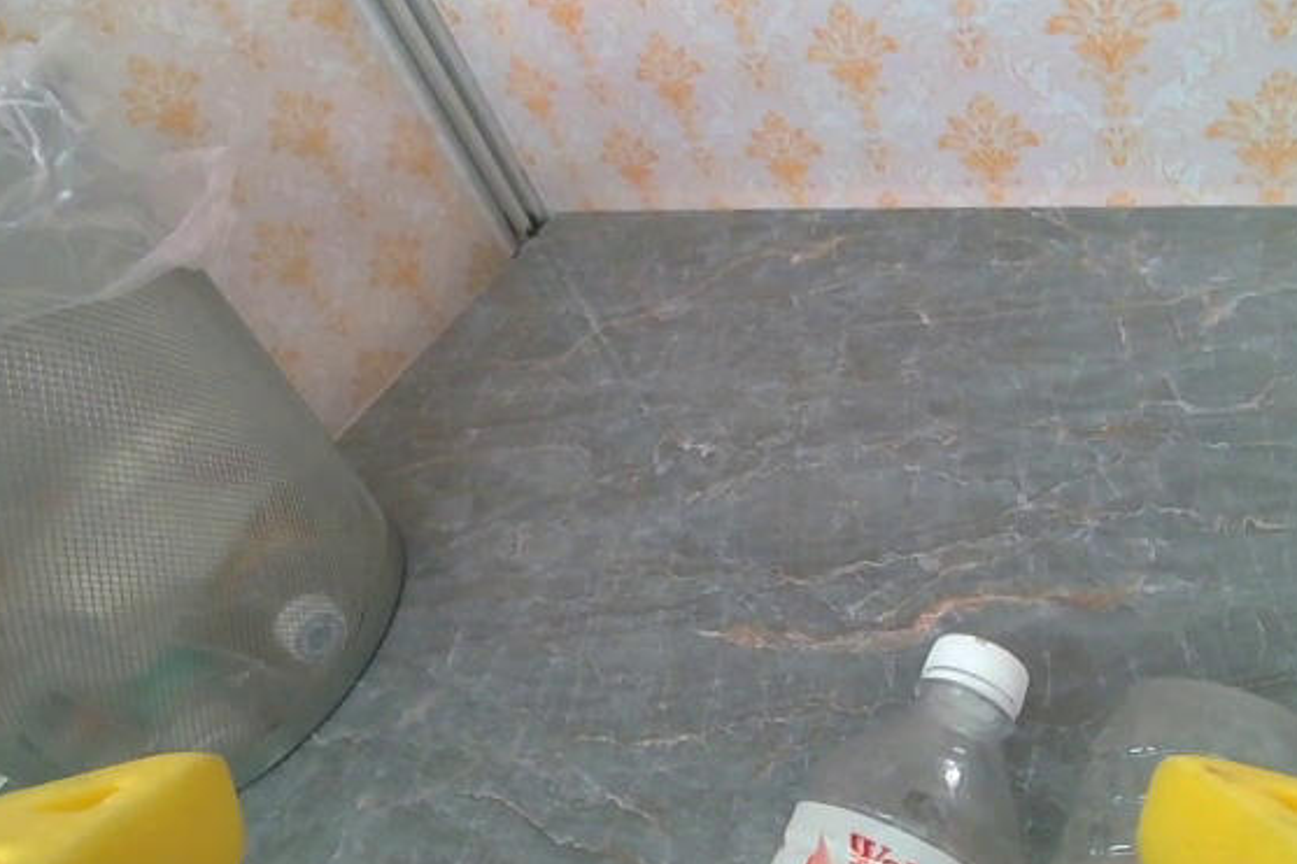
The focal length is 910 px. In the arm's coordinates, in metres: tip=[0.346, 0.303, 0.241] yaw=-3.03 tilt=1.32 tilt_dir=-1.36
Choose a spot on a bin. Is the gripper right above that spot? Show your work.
Bin: pixel (119, 511)
Where the gripper would land: below the image
Error right in the image ~ -0.272 m
Error up in the image ~ 0.212 m
Image right, in the arm's axes = (cos(yaw), sin(yaw)) = (cos(-3.03), sin(-3.03)) = (-0.994, -0.111)
Image up, in the arm's axes = (-sin(yaw), cos(yaw)) = (0.111, -0.994)
Move = error right * image right + error up * image up = -0.272 * (-0.994, -0.111) + 0.212 * (0.111, -0.994) = (0.294, -0.181) m
Target = tip + move = (0.346, 0.303) + (0.294, -0.181) = (0.640, 0.122) m
Length of the move = sqrt(0.294**2 + (-0.181)**2) = 0.345 m
Lined up (within 0.02 m)? 0.345 >= 0.02, so no
